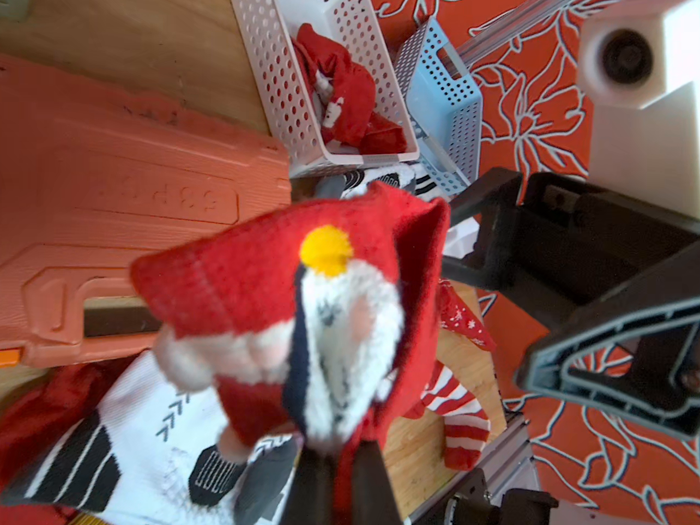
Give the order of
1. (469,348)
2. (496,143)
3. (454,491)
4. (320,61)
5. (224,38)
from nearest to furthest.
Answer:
(224,38), (320,61), (454,491), (469,348), (496,143)

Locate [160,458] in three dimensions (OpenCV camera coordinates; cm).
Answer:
(-13.3, 12.7, 26.5)

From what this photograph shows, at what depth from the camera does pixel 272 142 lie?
37.3 centimetres

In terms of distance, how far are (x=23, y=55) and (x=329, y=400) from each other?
0.373m

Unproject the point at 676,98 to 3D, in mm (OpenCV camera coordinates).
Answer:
(118, -56, 132)

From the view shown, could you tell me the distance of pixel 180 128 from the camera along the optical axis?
0.301 meters

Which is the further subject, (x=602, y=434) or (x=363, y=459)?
(x=602, y=434)

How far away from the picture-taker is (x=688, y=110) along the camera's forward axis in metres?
0.130

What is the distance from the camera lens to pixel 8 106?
0.723 ft

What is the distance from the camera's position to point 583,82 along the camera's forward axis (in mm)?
143

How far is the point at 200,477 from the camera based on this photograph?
0.290 metres

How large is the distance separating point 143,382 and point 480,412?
0.432 metres

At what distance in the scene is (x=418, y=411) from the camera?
1.737 ft

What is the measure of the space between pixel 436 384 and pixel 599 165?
0.395 meters

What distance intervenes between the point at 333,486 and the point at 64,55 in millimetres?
388

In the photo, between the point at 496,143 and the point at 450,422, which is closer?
the point at 450,422

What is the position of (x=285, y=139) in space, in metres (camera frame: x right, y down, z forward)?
(-0.076, -0.138, 0.422)

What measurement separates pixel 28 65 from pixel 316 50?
31.4 cm

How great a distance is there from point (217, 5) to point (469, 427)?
0.619 meters

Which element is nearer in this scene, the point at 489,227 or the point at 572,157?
the point at 489,227

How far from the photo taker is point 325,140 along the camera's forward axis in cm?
48.4

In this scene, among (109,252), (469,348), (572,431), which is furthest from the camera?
(572,431)

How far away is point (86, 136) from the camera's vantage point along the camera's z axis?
0.819 ft
